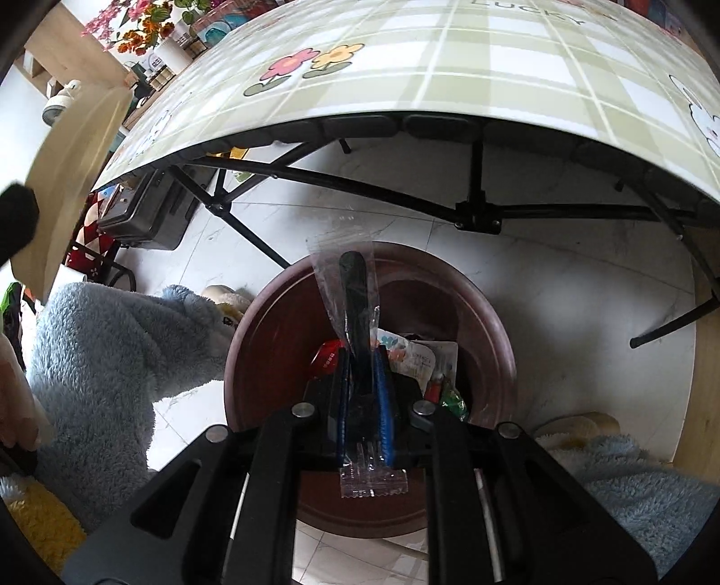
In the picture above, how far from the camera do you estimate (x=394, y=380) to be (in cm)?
9.8

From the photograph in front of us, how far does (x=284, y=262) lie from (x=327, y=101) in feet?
1.826

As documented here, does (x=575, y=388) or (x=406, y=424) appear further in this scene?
(x=575, y=388)

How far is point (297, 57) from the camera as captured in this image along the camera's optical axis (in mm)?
129

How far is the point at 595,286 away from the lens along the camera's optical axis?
1.434 ft

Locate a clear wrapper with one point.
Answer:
(353, 288)

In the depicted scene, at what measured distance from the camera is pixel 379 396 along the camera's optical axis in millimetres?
90

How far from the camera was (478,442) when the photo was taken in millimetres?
68

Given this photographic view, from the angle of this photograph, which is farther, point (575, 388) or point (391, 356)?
point (575, 388)

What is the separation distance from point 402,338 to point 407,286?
0.311ft

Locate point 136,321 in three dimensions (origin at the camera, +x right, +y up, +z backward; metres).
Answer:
(-0.299, -0.044, -0.279)

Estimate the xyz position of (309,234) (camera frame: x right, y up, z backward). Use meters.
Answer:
(-0.136, 0.142, -0.718)

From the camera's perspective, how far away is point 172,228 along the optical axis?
2.911 ft

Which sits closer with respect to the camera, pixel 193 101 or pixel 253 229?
pixel 193 101

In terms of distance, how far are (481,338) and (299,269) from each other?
0.581 ft

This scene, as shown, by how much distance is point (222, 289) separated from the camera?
606 millimetres

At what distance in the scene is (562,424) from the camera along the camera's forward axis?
14.72 inches

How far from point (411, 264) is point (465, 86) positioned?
165 millimetres
